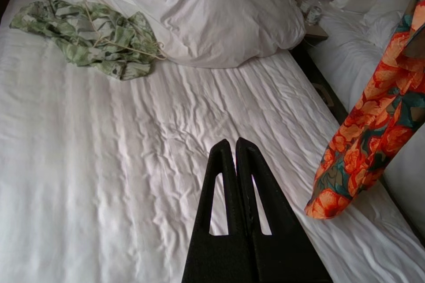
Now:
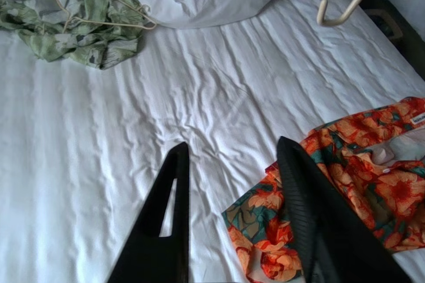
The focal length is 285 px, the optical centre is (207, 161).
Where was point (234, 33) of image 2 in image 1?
[221, 75]
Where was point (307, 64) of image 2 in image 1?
[271, 106]
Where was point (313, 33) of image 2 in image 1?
[275, 87]
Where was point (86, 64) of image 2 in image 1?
[108, 74]
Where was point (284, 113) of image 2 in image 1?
[253, 134]
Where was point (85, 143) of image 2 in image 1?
[106, 129]
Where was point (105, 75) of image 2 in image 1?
[123, 84]
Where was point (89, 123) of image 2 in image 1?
[110, 116]
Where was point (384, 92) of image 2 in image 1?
[319, 133]
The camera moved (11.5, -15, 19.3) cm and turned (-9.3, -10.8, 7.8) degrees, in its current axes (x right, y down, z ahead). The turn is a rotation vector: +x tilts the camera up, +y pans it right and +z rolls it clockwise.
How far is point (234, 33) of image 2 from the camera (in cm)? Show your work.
Same point in image 1: (221, 75)
Lens distortion: small
Corrected for the turn = (221, 75) rotated by (9.3, 10.8, -7.8) degrees = (262, 13)
Disparity in x = 262 - 234 = 28 px
Pixels from centre = 262 - 207 = 55 px
Depth = (focal length · move right - pixels from centre · move ahead) / disparity = (285 · 11.5 - 55 · 19.3) / 28 = (3277.5 - 1061.5) / 28 = 2216 / 28 = 79.1 cm
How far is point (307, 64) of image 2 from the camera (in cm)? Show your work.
Same point in image 1: (271, 106)
Lens distortion: small
Corrected for the turn = (271, 106) rotated by (9.3, 10.8, -7.8) degrees = (323, 38)
Disparity in y = 38 - 64 = -26 px
Pixels from centre = 38 - 161 = -123 px
Depth = (focal length · move down - pixels from centre · move ahead) / disparity = (285 · (-15) - (-123) · 19.3) / (-26) = (-4275 - (-2373.9)) / (-26) = -1901.1 / (-26) = 73.1 cm
